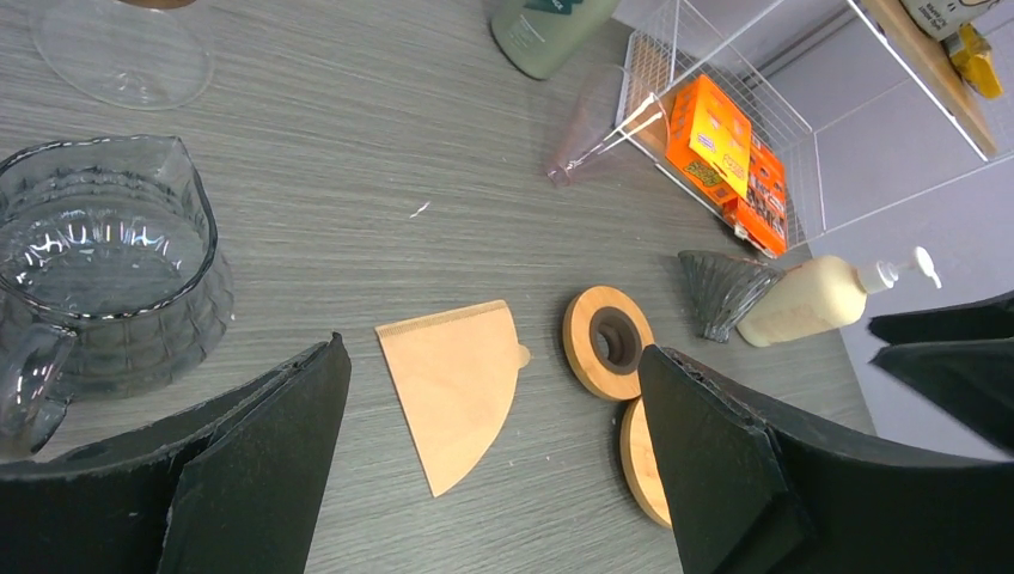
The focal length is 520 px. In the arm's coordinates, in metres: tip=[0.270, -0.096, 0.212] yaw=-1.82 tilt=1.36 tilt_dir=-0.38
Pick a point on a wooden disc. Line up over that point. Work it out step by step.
Wooden disc: at (603, 313)
Where the gripper would land: (308, 445)
Offset right in the image ≈ 0.220 m
Offset up in the image ≈ 0.127 m
Image right, in the arm's axes = (cos(yaw), sin(yaw)) = (cos(-1.82), sin(-1.82)) = (-0.247, -0.969)
Image up, in the arm's axes = (-sin(yaw), cos(yaw)) = (0.969, -0.247)
Move = offset right × image right + offset up × image up = 0.220 × (-0.247, -0.969) + 0.127 × (0.969, -0.247) = (0.069, -0.245) m
Goal = tip + move = (0.270, -0.096) + (0.069, -0.245) = (0.339, -0.341) m
Distance to move = √(0.069² + (-0.245)²) = 0.255 m
Lined up before moving (within 0.02 m)? 0.255 ≥ 0.02, so no
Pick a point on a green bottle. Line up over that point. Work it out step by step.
Green bottle: at (539, 29)
Where the gripper would land: (308, 445)
Offset right in the image ≈ 0.133 m
Offset up in the image ≈ 0.388 m
Image right, in the arm's axes = (cos(yaw), sin(yaw)) = (cos(-1.82), sin(-1.82)) = (-0.247, -0.969)
Image up, in the arm's axes = (-sin(yaw), cos(yaw)) = (0.969, -0.247)
Move = offset right × image right + offset up × image up = 0.133 × (-0.247, -0.969) + 0.388 × (0.969, -0.247) = (0.343, -0.225) m
Goal = tip + move = (0.270, -0.096) + (0.343, -0.225) = (0.613, -0.321) m
Distance to move = √(0.343² + (-0.225)²) = 0.410 m
Lined up before moving (within 0.02 m)? 0.410 ≥ 0.02, so no
